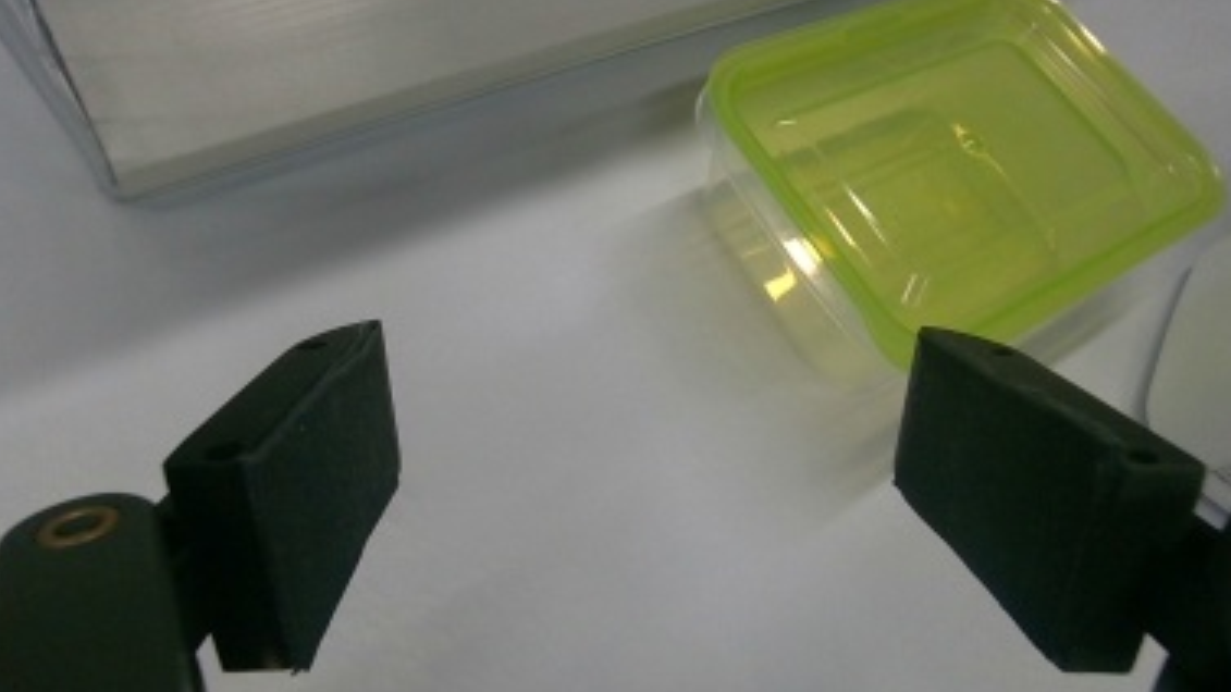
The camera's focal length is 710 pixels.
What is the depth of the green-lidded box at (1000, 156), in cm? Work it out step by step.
Physical size ≈ 14.8 cm
Edge pixels: (722, 241), (1159, 108)
Size in the image = sqrt((1159 - 722)^2 + (241 - 108)^2) = 457 px
Distance from the camera = focal length * physical size / size in the image = 710 * 14.8 / 457 = 23.0 cm
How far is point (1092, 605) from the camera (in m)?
0.077
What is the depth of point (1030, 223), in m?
0.238
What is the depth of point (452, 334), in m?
0.207
